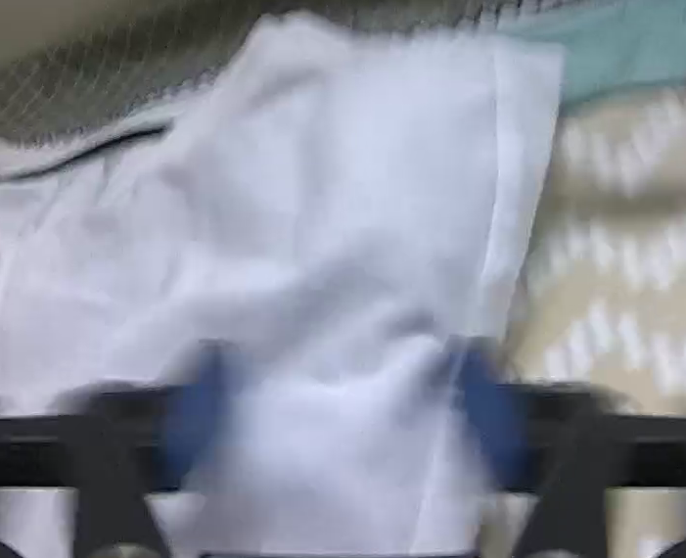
Q: In this image, which is closer: the spot at pixel (63, 100) or the spot at pixel (611, 464)? Reply in plain English.
A: The spot at pixel (611, 464) is in front.
Q: Which of the spot at pixel (566, 369) and the spot at pixel (567, 528) is at the front, depth-wise? Reply in plain English.
A: the spot at pixel (567, 528)
Q: Which one is closer to the lens, the spot at pixel (660, 2) or the spot at pixel (602, 484), in this image? Reply in plain English.
A: The spot at pixel (602, 484) is closer.
Q: Tell me the distance from the camera to the spot at pixel (141, 554). Reply in plain English.
A: 6.4 cm or so.
Q: The spot at pixel (141, 554) from the spot at pixel (611, 464), distance? Reply in plain English.
A: Somewhere around 5.0 cm.
Q: Work out how far the spot at pixel (660, 2) is from the spot at pixel (602, 484). Reply in plain English.
A: About 23.5 cm, straight-line.
